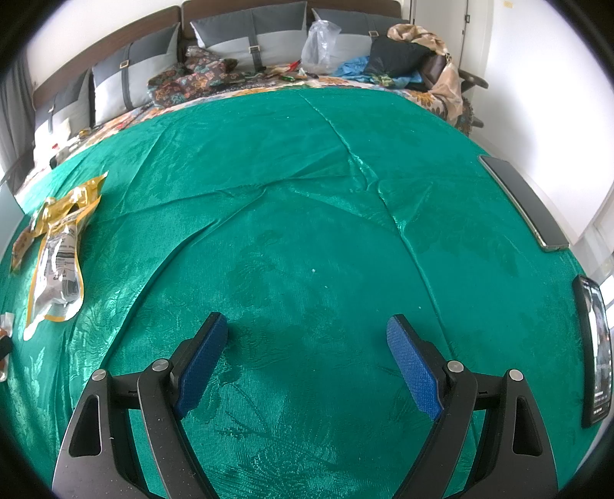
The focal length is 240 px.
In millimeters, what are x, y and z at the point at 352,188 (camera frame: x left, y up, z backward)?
(-41, 54, -187)

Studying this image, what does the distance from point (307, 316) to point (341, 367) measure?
1.28 inches

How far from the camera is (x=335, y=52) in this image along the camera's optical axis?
828 mm

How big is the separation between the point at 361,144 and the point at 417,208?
0.111 meters

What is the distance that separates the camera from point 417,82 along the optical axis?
78.2 cm

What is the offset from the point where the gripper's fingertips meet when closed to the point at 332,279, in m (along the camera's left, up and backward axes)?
(-0.016, 0.022, -0.006)

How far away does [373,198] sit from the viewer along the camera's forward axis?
0.179m

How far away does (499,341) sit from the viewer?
103 millimetres

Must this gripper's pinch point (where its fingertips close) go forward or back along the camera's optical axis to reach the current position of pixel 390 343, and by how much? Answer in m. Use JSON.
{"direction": "back", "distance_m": 0.022}

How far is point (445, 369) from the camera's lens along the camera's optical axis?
66 millimetres

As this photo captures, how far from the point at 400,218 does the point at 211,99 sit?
2.663ft

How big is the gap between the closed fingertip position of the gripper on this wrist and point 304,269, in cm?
3.0

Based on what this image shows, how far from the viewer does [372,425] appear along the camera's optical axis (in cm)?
8.5

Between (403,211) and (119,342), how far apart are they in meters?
0.220

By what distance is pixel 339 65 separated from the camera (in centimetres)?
87.2

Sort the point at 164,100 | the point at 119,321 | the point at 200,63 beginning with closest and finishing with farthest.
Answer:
the point at 119,321 < the point at 164,100 < the point at 200,63

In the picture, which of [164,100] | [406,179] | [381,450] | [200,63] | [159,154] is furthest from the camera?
[200,63]

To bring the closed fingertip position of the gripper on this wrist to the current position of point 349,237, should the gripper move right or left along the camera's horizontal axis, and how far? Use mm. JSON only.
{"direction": "right", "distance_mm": 29}

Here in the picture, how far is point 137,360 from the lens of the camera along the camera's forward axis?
101 millimetres

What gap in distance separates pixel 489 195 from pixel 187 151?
0.350 meters

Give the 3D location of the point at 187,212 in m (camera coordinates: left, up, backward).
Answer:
(0.094, 0.034, -0.174)

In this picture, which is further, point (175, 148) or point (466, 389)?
point (175, 148)

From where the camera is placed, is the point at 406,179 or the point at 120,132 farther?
the point at 120,132

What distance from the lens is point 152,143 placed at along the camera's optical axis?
0.919 ft

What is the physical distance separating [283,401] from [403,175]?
0.206 m

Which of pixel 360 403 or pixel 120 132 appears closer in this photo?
pixel 360 403

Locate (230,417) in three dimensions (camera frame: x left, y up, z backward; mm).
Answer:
(34, -77, -88)
